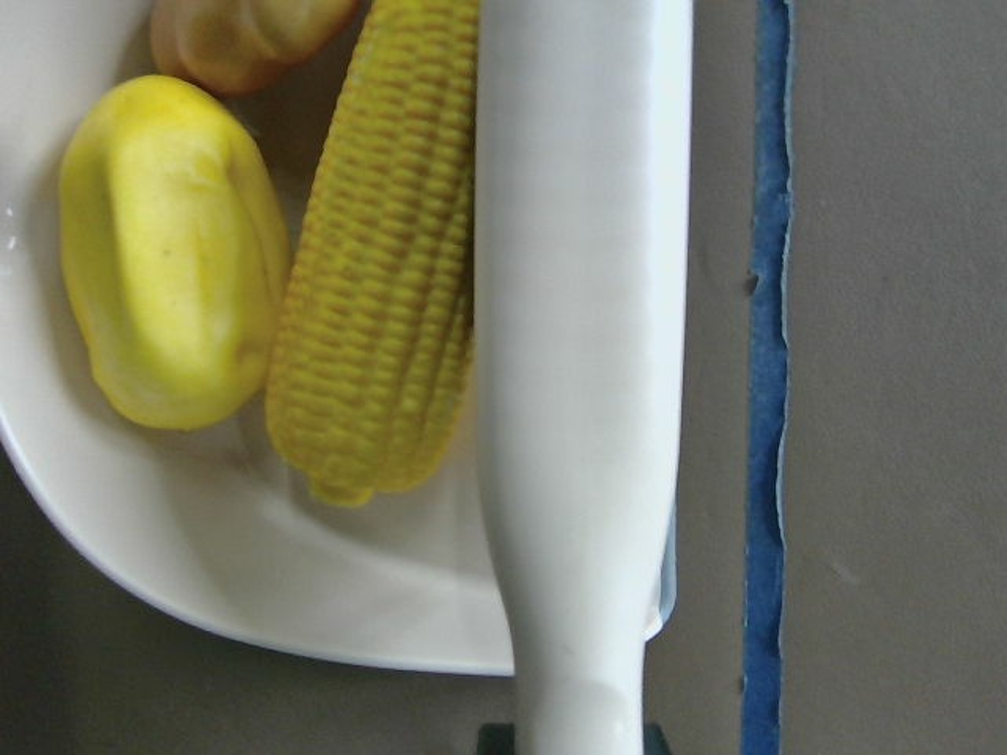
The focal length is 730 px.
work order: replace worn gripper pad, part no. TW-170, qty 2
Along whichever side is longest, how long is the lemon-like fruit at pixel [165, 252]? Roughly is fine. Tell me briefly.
The length of the lemon-like fruit at pixel [165, 252] is about 9 centimetres.
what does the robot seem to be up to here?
it seems to be moving a long white object over or near a dish of food-like items.
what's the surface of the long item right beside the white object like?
it's bumpy, with rows of small kernels running along it.
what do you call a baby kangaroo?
a baby kangaroo is called a joey.
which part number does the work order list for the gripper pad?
the part number listed is TW-170.
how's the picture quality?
a bit soft and grainy, with dull lighting
